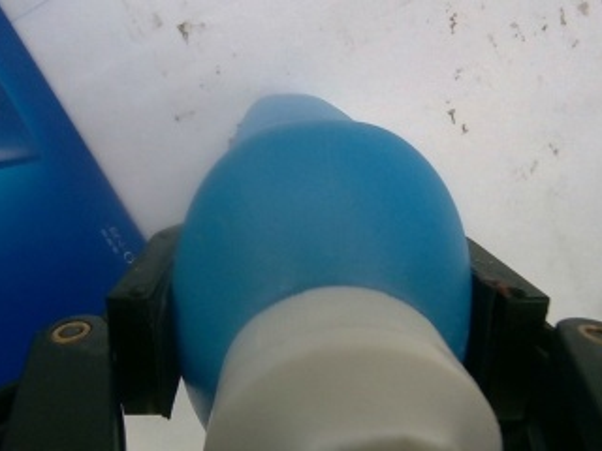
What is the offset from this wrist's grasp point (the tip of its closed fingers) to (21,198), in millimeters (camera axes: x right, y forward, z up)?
(-103, 28, 18)

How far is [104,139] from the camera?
0.669 ft

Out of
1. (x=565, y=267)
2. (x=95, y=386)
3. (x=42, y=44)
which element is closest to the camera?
(x=95, y=386)

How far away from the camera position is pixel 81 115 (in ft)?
0.65

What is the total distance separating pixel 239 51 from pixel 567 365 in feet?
0.60

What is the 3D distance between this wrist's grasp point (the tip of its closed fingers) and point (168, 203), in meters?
0.13

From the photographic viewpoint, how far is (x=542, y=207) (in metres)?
0.24

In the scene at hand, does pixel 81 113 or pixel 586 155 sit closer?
pixel 81 113

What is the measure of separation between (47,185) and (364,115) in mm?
151

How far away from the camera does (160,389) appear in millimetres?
73

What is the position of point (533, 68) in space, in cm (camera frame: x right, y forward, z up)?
(11.5, 21.2, 7.8)

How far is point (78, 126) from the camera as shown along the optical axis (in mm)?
200

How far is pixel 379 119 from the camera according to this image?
0.699 feet

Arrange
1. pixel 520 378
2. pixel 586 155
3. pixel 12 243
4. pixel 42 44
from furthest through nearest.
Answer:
pixel 586 155
pixel 42 44
pixel 12 243
pixel 520 378

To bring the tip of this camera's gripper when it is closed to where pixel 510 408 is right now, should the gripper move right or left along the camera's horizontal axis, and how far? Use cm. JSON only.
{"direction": "right", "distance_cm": 3.9}

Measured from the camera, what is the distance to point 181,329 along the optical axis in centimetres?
7.6

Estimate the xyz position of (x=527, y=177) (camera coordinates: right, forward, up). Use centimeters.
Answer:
(12.1, 23.0, 2.6)

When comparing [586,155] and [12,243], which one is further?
[586,155]

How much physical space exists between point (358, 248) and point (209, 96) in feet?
0.53

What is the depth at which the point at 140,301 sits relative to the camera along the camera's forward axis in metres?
0.07

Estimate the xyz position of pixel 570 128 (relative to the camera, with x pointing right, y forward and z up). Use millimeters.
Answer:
(139, 223, 50)

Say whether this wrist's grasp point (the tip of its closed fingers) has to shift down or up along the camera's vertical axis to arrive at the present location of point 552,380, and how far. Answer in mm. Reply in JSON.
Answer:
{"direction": "down", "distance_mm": 18}

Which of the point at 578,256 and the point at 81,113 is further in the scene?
the point at 578,256

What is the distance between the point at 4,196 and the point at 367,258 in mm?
133

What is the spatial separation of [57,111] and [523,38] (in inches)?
9.07

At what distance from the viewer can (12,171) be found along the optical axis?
14.2 centimetres

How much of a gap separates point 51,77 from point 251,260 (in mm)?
187
